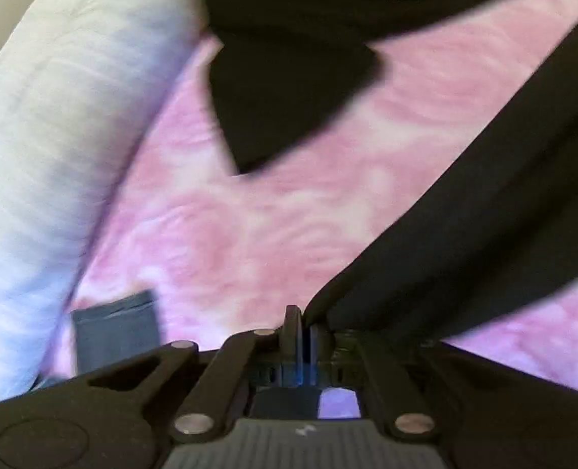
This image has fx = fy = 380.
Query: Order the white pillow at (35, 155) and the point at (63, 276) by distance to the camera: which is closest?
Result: white pillow at (35, 155)
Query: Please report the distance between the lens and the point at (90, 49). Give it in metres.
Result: 0.338
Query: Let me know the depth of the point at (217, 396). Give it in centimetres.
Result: 7.1
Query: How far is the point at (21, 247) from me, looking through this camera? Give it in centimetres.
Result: 37.6
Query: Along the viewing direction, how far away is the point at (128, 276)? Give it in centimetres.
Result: 39.0
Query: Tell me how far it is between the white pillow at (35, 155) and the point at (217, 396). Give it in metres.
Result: 0.419
